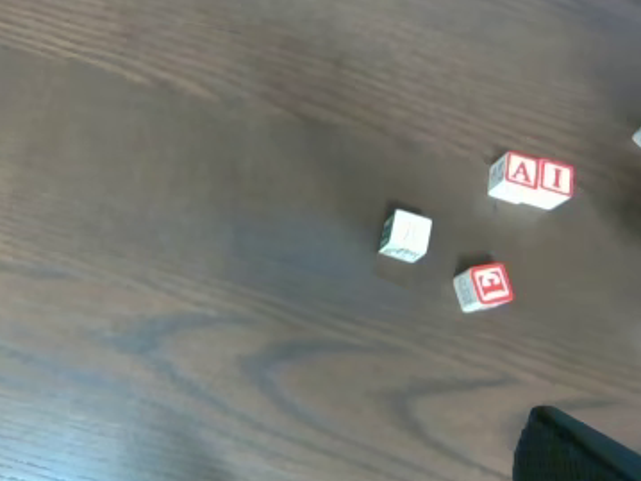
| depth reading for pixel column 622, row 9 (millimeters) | 640 |
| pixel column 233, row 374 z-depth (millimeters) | 432 |
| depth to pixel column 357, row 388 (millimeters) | 451 |
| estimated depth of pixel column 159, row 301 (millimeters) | 435 |
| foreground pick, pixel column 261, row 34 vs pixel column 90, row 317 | pixel column 90, row 317 |
